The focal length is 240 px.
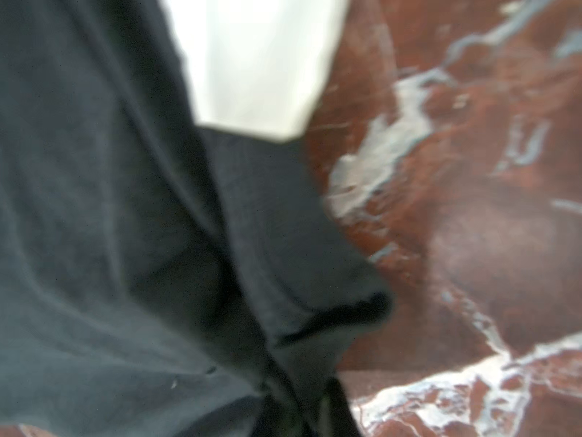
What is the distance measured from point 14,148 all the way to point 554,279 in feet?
0.511

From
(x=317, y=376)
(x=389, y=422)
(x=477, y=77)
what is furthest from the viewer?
(x=389, y=422)

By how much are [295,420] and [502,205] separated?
0.080 m

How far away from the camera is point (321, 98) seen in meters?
0.061

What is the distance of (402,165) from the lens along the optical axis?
0.063 metres

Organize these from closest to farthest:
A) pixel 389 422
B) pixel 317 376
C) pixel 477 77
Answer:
pixel 477 77
pixel 317 376
pixel 389 422

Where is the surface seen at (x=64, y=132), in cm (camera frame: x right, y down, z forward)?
(-6.0, -2.2, 6.9)

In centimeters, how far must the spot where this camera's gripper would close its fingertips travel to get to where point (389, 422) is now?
4.7

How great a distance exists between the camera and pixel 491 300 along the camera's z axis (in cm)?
7.1

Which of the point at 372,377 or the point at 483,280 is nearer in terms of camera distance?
the point at 483,280

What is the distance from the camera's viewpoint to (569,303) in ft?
0.218

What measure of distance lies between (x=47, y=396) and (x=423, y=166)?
0.599 feet

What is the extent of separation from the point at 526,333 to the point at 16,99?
15.9 cm

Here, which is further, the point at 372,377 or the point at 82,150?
the point at 372,377

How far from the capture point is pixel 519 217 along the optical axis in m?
0.061

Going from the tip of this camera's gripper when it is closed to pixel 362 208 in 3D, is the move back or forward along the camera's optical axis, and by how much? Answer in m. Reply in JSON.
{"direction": "back", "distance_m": 0.025}

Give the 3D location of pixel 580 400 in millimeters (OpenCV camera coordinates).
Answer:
(98, 57, 77)

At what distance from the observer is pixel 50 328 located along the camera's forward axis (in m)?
0.097

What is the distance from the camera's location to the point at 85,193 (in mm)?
73

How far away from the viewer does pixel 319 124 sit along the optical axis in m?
0.064

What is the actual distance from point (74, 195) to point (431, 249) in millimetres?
105

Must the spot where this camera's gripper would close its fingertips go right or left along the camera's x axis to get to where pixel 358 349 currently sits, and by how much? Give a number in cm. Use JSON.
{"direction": "right", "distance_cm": 2.1}

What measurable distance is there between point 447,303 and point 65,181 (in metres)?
0.119

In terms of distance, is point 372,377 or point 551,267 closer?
point 551,267

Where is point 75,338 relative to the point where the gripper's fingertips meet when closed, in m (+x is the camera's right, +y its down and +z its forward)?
(-0.085, -0.009, 0.002)

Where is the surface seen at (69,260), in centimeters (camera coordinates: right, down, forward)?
(-7.1, 1.3, 8.2)

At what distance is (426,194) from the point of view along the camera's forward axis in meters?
0.064
